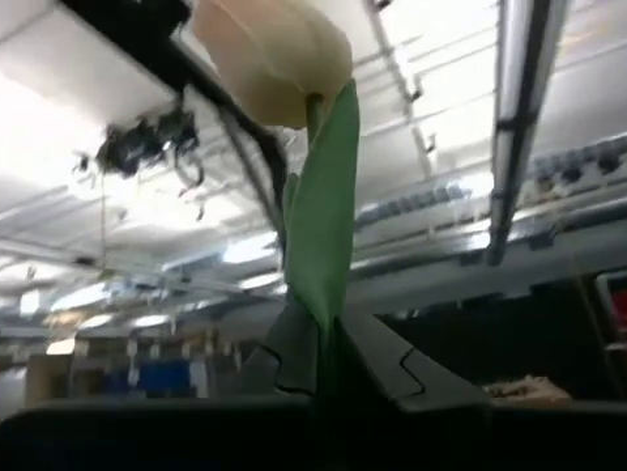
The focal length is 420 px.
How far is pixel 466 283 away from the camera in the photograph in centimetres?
516.6

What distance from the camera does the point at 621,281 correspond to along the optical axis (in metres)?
4.008

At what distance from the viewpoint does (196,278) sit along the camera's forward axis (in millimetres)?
4816

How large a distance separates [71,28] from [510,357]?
4.608 m

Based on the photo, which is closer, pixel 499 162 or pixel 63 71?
pixel 63 71

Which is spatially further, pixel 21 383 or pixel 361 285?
pixel 361 285

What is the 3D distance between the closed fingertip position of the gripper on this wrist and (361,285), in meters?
5.738

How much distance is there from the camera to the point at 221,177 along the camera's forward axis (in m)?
3.685

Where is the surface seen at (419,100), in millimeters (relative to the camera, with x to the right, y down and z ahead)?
(766, -984, 3129)

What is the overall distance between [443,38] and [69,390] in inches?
149.45

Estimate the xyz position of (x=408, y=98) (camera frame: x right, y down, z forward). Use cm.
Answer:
(67.5, -98.7, 310.3)

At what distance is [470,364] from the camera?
455.6cm

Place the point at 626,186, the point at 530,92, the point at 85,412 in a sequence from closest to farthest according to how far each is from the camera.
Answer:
the point at 85,412, the point at 530,92, the point at 626,186

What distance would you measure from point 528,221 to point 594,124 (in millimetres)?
1445

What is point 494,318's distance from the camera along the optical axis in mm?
4750

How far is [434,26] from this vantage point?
2.479 metres

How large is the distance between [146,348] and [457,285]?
141.26 inches

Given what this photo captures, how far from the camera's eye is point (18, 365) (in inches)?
117.62

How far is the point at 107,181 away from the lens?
3180mm

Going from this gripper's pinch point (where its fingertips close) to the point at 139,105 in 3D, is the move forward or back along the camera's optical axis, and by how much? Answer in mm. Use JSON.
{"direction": "forward", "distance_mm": 2529}

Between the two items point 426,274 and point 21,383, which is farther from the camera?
point 426,274

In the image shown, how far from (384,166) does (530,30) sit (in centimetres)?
256.4

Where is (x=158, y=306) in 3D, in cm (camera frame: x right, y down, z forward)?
(-186.3, 85.4, 492.5)

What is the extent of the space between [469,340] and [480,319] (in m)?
0.271

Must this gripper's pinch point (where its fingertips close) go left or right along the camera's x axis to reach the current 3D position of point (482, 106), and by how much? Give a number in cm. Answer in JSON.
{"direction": "right", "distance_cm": 126.4}

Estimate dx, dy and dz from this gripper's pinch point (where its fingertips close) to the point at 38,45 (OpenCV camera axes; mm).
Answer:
(-1387, -974, 1904)

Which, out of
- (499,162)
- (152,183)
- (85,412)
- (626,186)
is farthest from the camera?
(626,186)
